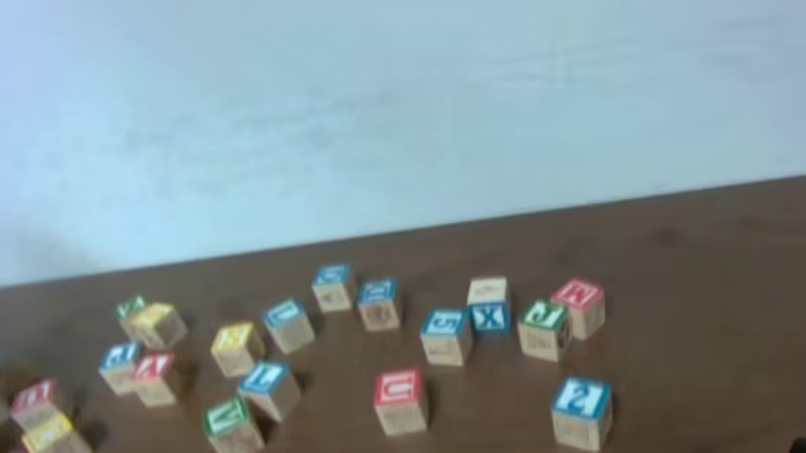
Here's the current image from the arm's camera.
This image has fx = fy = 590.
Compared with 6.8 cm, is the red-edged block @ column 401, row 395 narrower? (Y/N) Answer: Y
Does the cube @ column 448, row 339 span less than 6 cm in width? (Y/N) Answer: Y
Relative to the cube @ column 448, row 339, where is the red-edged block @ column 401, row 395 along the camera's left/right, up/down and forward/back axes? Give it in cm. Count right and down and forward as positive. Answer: [-3.0, 3.4, -4.4]
